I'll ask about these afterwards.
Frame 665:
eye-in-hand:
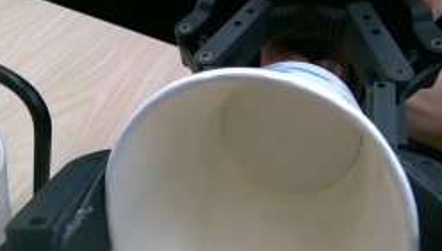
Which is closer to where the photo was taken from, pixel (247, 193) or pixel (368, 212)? pixel (368, 212)
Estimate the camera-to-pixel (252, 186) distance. ~4.9 in
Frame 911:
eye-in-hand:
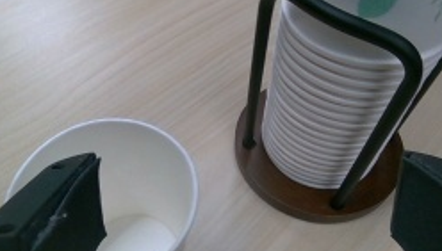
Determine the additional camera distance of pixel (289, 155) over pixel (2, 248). ~6.1 in
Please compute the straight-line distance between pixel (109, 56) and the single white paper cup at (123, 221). ~5.6 in
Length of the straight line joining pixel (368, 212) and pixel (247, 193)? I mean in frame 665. ~1.6 in
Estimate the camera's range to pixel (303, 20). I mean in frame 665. ~7.3 in
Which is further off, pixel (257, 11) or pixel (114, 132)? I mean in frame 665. pixel (114, 132)
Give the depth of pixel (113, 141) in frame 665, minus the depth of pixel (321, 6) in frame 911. 7.8 in
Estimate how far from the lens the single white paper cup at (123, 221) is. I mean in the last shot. ~8.7 in
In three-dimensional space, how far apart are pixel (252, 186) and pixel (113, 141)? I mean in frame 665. ~9.3 in
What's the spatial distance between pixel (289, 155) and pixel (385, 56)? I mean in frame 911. ~3.3 in
